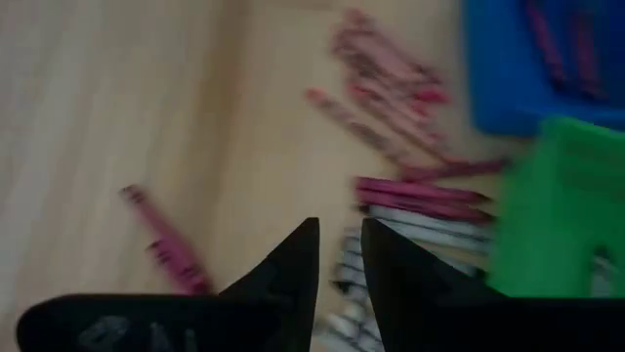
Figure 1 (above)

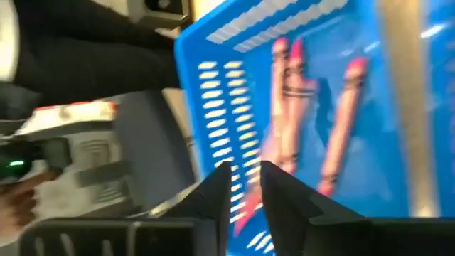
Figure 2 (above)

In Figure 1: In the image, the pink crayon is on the left.
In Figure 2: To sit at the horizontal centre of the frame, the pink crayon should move left.
